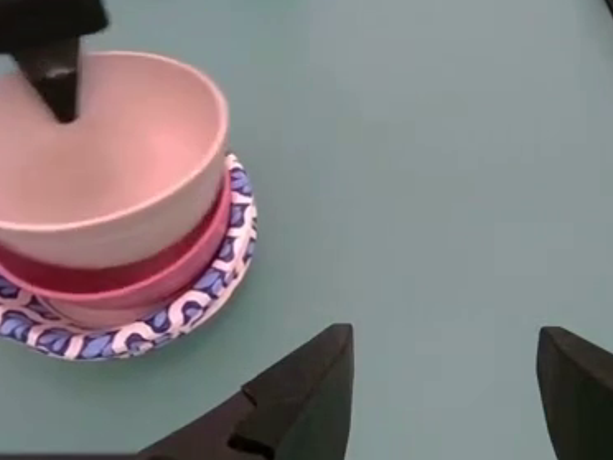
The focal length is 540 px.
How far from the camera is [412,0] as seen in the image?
0.583 metres

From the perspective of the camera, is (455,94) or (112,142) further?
(455,94)

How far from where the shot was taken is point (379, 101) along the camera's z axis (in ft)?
1.655

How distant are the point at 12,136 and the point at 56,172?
3.0 centimetres

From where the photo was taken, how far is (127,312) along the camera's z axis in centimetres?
34.4

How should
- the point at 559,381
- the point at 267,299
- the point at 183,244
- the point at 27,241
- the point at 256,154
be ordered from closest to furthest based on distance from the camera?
the point at 559,381
the point at 27,241
the point at 183,244
the point at 267,299
the point at 256,154

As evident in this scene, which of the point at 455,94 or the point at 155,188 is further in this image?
the point at 455,94

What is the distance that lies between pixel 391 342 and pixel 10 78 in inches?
11.26

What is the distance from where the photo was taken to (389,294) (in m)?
0.395

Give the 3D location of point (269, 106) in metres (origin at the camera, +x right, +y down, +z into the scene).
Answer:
(-0.031, -0.112, 0.508)

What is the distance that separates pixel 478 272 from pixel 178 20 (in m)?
0.396

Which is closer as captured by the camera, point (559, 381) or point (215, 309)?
point (559, 381)

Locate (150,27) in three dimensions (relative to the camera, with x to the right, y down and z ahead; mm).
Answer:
(-150, -200, 575)

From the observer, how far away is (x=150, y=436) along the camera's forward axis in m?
0.354

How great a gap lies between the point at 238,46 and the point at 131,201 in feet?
0.818

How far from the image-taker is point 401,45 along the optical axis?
1.786ft

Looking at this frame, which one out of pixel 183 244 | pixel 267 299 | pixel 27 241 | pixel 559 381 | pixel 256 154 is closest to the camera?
pixel 559 381

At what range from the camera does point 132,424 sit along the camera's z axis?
0.359 meters

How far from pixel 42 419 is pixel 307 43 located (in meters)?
0.396

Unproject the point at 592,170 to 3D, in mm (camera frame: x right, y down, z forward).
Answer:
(255, -54, 447)

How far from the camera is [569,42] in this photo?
0.537m

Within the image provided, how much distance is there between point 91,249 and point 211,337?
0.117 m

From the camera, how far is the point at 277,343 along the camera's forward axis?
1.248ft
